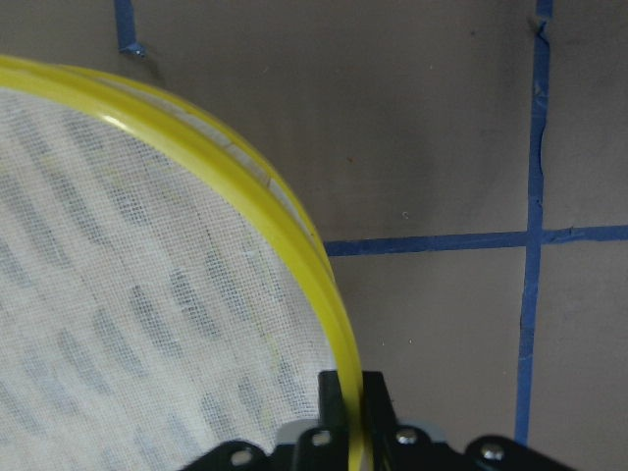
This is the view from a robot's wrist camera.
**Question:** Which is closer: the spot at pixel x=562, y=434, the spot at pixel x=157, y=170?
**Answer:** the spot at pixel x=157, y=170

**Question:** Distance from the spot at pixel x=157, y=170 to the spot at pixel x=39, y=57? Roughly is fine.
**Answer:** roughly 170 millimeters

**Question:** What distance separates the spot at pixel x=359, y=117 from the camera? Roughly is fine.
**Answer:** roughly 274 millimeters

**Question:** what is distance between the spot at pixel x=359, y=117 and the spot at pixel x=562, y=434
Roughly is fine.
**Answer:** roughly 269 millimeters

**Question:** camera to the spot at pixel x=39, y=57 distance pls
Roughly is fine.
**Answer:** roughly 256 millimeters

